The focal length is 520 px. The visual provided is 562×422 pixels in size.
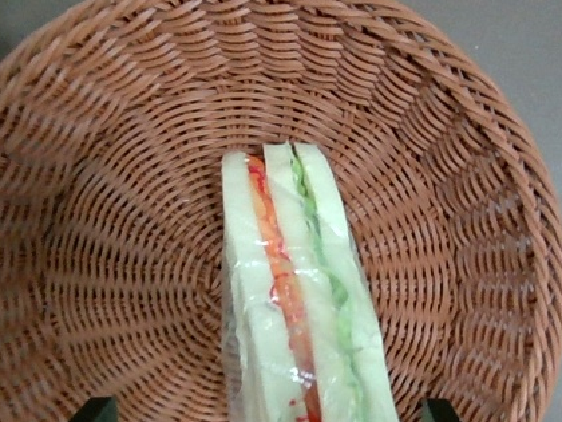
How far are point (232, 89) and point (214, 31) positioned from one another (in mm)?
33

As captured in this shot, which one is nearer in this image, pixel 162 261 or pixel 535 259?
pixel 535 259

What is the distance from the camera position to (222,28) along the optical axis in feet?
0.792

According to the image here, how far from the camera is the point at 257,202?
22.1 centimetres

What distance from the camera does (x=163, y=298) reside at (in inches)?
10.75

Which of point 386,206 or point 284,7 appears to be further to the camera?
point 386,206

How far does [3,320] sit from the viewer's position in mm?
262

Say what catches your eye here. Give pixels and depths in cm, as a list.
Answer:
- basket [68, 224]: 27.7 cm

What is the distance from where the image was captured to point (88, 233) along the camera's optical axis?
0.275 meters

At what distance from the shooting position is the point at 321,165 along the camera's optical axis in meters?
0.237

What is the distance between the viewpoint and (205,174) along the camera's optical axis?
0.269m

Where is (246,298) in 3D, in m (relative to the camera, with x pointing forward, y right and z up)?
(0.193, -0.012, -0.033)

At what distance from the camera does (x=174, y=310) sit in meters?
0.273

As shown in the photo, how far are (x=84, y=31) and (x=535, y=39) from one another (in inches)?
8.78

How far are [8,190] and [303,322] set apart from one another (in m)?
0.161

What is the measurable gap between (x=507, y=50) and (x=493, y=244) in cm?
10.8

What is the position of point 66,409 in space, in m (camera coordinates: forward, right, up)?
(0.273, -0.113, -0.104)
